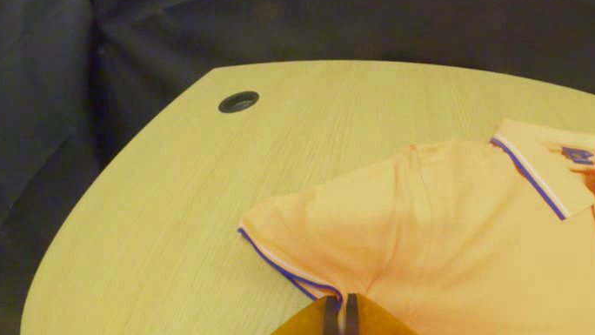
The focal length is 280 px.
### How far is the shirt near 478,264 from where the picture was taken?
13.4 cm

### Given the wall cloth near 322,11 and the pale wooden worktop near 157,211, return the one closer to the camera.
the pale wooden worktop

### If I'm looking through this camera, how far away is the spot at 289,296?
15.4 cm

